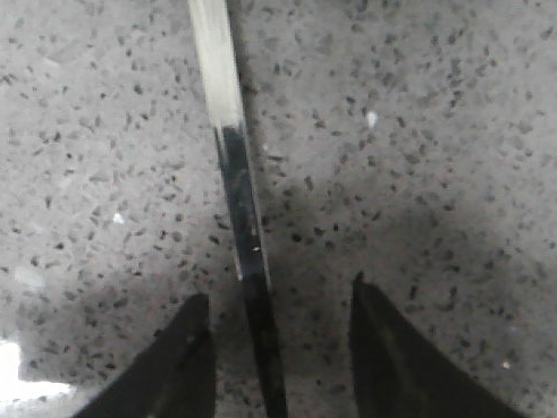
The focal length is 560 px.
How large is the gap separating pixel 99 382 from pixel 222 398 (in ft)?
0.092

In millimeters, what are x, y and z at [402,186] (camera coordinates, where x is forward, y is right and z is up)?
(133, 29, 5)

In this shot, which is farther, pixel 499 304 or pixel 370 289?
pixel 499 304

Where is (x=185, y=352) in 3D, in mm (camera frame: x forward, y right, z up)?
(89, -15, -23)

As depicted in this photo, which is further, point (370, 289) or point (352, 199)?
point (352, 199)

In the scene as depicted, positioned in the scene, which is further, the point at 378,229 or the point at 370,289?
the point at 378,229

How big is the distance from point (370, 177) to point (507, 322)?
4.8 cm

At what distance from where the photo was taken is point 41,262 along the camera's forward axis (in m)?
0.127

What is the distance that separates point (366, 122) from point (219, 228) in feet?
0.141

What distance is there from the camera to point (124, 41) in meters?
0.126

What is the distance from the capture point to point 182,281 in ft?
0.426

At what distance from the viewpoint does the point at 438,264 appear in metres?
0.135

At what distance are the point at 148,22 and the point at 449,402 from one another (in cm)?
10.0

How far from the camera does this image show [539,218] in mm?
137

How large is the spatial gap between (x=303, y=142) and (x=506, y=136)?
0.049m

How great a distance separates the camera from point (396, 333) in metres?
0.093

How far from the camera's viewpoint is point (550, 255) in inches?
5.41

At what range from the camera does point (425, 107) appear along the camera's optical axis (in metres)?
0.133

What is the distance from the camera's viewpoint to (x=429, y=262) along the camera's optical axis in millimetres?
135

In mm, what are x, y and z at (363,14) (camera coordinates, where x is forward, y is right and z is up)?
(131, 20, 46)
